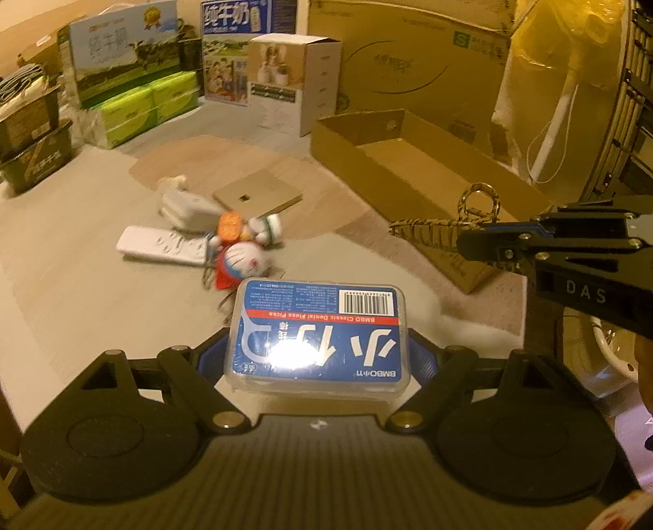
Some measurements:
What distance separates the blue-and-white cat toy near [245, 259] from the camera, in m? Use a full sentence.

Relative to the camera, the blue-and-white cat toy near [245, 259] sits at a depth of 0.242 meters.

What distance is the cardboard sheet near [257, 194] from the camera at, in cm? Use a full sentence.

Relative to the camera, the cardboard sheet near [257, 194] sits at a depth of 38.5 centimeters.

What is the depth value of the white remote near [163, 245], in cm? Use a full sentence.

From the lens, the white remote near [163, 245] is about 30.1 centimeters away.

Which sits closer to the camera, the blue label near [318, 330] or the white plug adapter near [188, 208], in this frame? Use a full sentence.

The nearer to the camera, of the blue label near [318, 330] and the white plug adapter near [188, 208], is the blue label.

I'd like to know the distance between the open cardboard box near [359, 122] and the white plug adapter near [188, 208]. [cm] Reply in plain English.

Straight-line distance, the open cardboard box near [359, 122] to the white plug adapter near [188, 208]: 34.5 centimeters.

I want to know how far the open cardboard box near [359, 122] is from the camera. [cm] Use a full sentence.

From the viewpoint of this photo, the open cardboard box near [359, 122] is 49.5 centimeters away.

